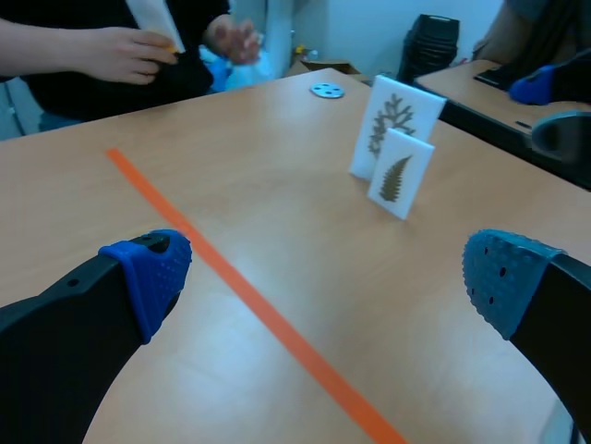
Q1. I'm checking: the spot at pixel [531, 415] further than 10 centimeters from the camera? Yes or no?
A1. Yes.

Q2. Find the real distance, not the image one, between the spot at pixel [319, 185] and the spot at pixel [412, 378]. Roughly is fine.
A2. 29 centimeters.

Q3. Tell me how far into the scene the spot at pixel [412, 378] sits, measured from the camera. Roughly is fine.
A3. 33 centimeters.

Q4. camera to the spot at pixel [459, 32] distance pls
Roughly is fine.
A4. 221 centimeters.

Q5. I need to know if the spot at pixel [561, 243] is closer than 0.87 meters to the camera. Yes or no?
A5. Yes.

